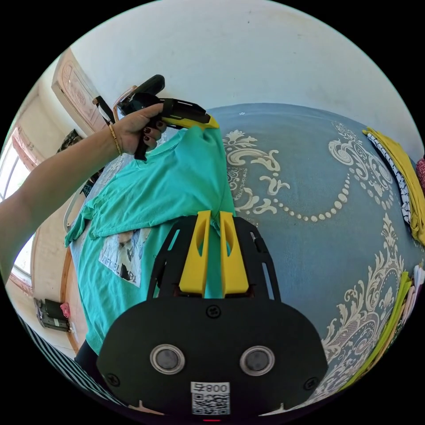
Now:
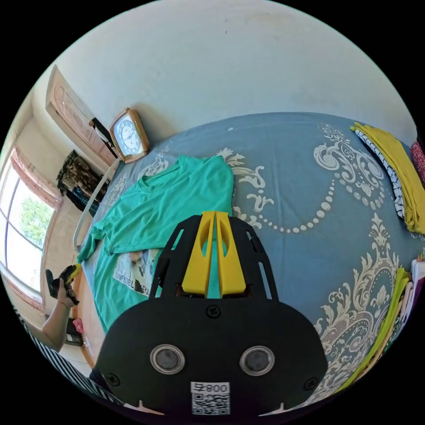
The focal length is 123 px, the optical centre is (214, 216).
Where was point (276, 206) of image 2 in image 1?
[293, 191]
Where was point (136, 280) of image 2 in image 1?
[123, 265]
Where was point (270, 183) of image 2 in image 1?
[285, 168]
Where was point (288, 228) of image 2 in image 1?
[306, 215]
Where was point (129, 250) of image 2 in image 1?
[118, 231]
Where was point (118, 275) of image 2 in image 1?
[104, 258]
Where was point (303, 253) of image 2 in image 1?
[321, 244]
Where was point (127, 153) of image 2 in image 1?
hidden
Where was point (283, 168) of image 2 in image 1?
[299, 155]
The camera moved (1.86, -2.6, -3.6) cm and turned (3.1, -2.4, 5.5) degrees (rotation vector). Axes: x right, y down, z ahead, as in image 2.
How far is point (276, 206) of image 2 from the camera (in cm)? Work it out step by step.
Same point in image 1: (293, 191)
Lens distortion: too large to triangulate
Depth ≈ 21.0 cm
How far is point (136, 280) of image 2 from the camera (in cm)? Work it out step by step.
Same point in image 1: (123, 265)
Lens distortion: too large to triangulate
Depth ≈ 24.8 cm
